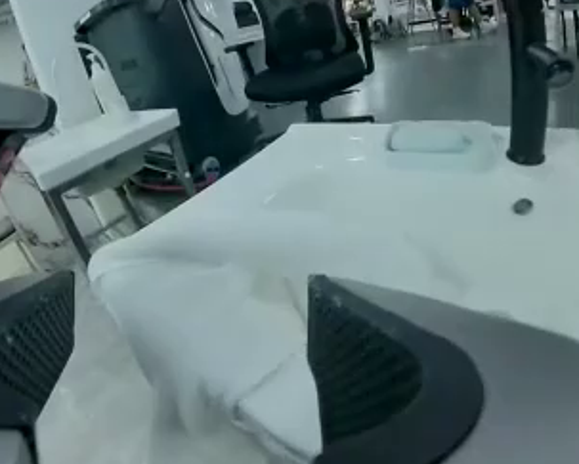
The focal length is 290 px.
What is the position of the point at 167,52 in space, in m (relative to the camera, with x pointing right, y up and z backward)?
(-0.519, 0.805, -1.046)

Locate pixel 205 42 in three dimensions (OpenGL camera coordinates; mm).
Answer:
(-377, 948, -1204)

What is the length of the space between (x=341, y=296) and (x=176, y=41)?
4.640 ft

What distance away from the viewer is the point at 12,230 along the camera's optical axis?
41.97 inches

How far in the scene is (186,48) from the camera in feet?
3.671

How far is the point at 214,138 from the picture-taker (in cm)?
140.5

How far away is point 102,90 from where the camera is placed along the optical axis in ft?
2.673

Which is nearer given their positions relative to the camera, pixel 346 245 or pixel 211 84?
pixel 346 245

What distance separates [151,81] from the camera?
3.477 feet

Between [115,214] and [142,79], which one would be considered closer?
[142,79]

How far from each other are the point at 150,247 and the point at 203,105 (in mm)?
1252

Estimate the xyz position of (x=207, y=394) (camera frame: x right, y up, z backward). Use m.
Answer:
(-0.044, -0.105, -0.179)

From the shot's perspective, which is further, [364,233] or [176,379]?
[364,233]

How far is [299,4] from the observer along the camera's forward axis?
1.216m

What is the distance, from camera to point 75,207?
4.649ft

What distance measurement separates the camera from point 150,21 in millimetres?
924

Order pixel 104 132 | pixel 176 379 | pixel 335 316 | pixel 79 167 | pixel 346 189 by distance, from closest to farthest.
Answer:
pixel 335 316, pixel 176 379, pixel 346 189, pixel 79 167, pixel 104 132

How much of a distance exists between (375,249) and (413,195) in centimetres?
8.5

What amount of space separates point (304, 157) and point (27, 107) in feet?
1.192

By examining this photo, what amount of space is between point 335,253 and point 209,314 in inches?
4.98

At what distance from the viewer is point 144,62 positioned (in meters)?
1.005

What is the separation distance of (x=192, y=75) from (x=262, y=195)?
1.162 meters

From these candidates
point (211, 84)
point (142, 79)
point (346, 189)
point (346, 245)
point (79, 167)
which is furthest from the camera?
point (211, 84)
